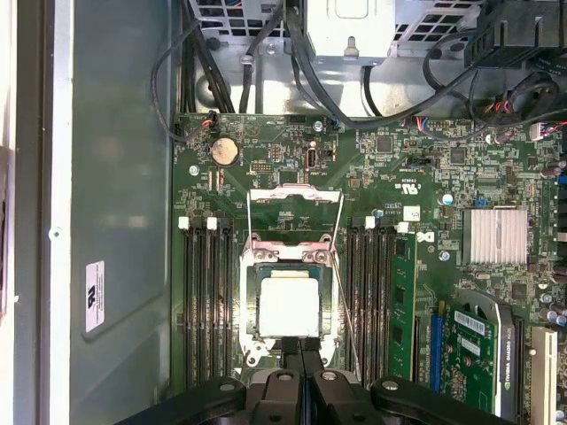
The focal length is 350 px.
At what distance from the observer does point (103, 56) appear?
161mm

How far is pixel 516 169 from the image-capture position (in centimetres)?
27.4

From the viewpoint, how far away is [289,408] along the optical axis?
9.1 centimetres

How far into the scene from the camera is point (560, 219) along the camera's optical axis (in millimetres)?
272

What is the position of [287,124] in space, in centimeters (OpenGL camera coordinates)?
(0.5, 7.1, -27.1)

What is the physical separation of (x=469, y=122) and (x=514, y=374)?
180 mm

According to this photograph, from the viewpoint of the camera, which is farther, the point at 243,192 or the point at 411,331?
the point at 243,192

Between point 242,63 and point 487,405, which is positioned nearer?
point 487,405

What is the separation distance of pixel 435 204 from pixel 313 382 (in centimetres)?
20.5

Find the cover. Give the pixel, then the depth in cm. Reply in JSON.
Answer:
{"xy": [294, 191], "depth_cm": 26.4}

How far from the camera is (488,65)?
0.740 ft

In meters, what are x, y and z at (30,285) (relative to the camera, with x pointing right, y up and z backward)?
(-0.086, -0.024, -0.119)

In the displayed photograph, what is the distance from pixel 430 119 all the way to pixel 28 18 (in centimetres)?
25.4

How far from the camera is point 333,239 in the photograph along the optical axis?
0.880 ft

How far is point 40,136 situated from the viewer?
12.0cm

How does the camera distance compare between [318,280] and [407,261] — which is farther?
[318,280]

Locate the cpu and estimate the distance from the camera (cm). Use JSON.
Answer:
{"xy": [288, 304], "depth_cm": 26.3}

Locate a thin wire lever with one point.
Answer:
(345, 302)

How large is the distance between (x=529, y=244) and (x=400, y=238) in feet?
0.36

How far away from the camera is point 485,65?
22.6cm
